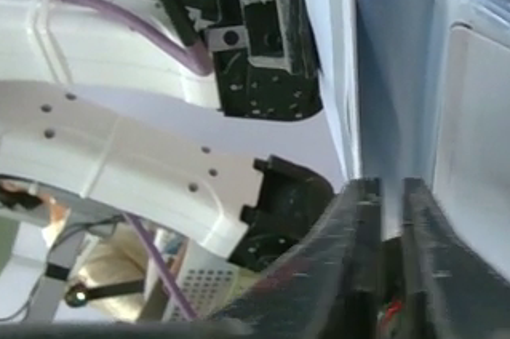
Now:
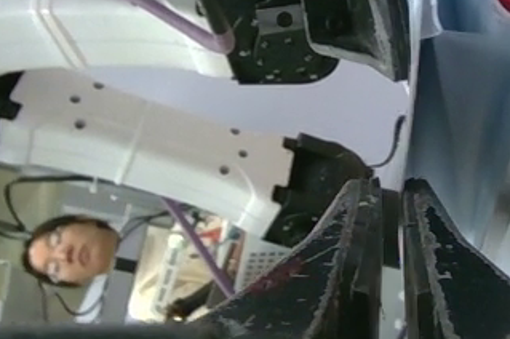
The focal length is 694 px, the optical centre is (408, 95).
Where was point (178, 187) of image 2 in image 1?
[144, 203]
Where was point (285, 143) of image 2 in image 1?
[255, 164]
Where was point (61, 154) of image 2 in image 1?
[28, 163]
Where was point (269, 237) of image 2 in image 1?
[233, 258]
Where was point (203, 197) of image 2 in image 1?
[169, 214]
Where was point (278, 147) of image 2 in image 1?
[249, 168]
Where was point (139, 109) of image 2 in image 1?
[115, 116]
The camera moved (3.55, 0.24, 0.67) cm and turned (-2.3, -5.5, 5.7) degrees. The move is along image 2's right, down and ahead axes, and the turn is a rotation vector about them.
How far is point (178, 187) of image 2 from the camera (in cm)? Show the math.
Same point in image 1: (144, 203)
Lens distortion: small
With the camera's turn undone = (144, 203) rotated by (2.3, 5.5, -5.7) degrees = (229, 193)
Parallax in x = 229 - 178 = 51 px
Pixels from centre = 229 - 408 = -179 px
Depth = (focal length · move right - pixels from centre · move ahead) / parallax = (694 · 3.55 - (-179) · 0.67) / 51 = (2463.7 - (-119.93)) / 51 = 2583.63 / 51 = 50.7 cm
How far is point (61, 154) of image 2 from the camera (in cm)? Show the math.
Same point in image 1: (28, 163)
Lens distortion: small
With the camera's turn undone = (28, 163) rotated by (2.3, 5.5, -5.7) degrees = (118, 165)
Parallax in x = 118 - 61 = 57 px
Pixels from centre = 118 - 408 = -290 px
Depth = (focal length · move right - pixels from centre · move ahead) / parallax = (694 · 3.55 - (-290) · 0.67) / 57 = (2463.7 - (-194.3)) / 57 = 2658 / 57 = 46.6 cm
